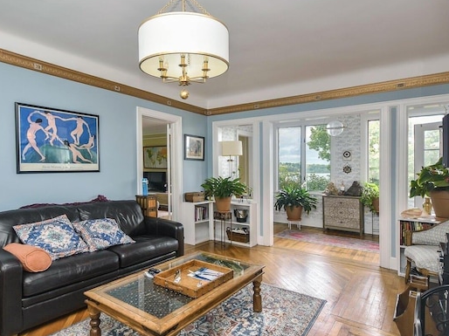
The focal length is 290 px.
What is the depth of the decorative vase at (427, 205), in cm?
353.5
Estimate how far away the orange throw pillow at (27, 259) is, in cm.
233.4
